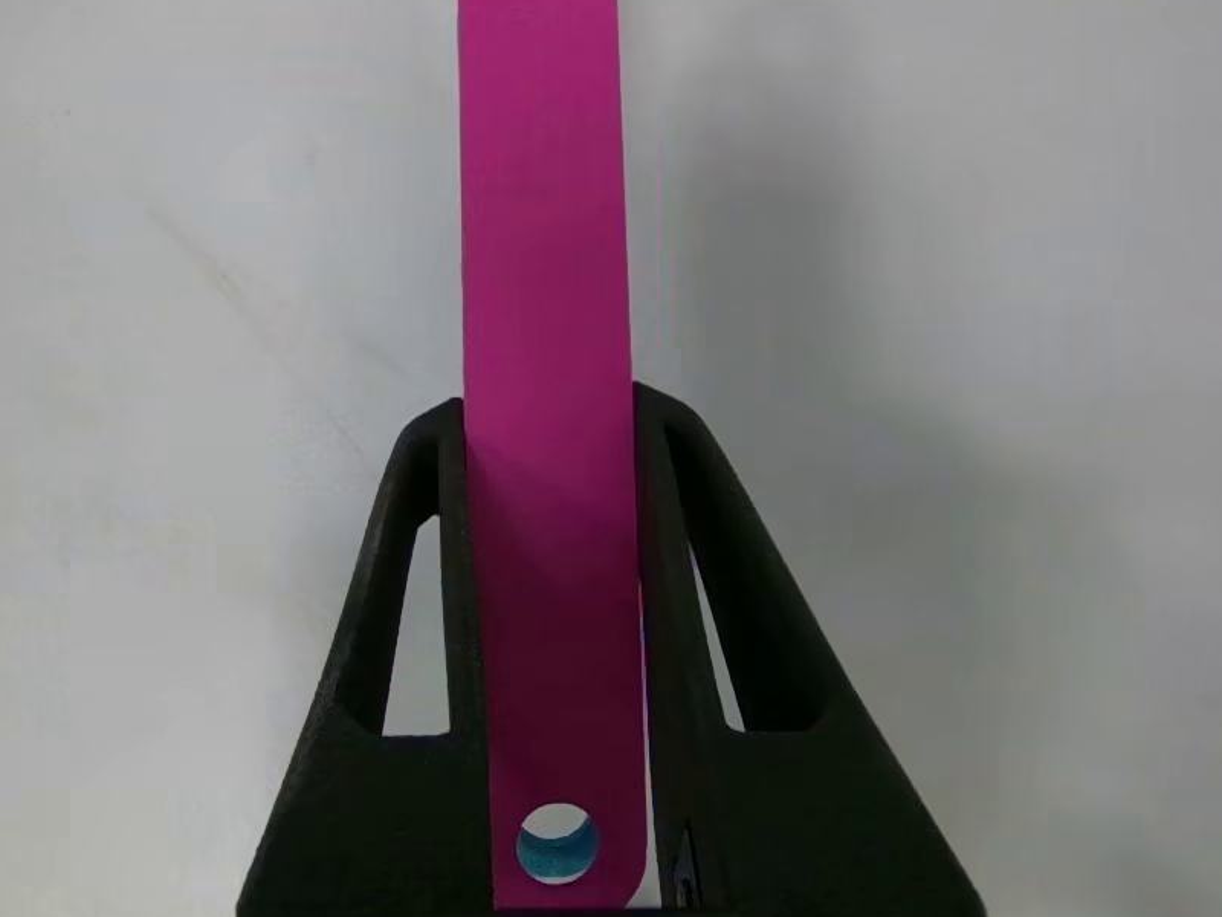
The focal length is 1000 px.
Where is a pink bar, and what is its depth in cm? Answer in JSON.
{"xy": [546, 289], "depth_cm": 11.5}
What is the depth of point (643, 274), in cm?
17.0
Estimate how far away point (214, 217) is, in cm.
17.7
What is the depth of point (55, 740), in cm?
16.3
